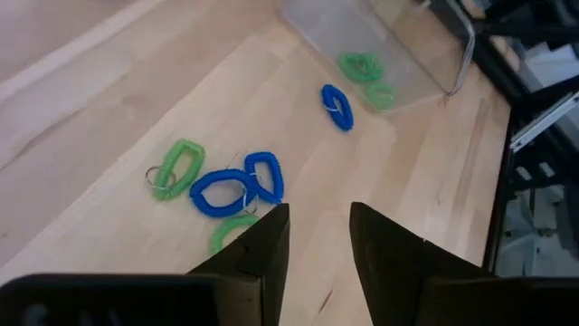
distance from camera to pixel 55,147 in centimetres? 22.4 cm.
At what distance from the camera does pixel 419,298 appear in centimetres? 5.9 cm.
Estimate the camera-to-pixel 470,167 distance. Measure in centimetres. 49.5 cm.
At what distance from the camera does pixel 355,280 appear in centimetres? 32.6 cm.
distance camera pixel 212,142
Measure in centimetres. 28.6 cm.
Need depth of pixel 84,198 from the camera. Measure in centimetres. 22.5 cm.
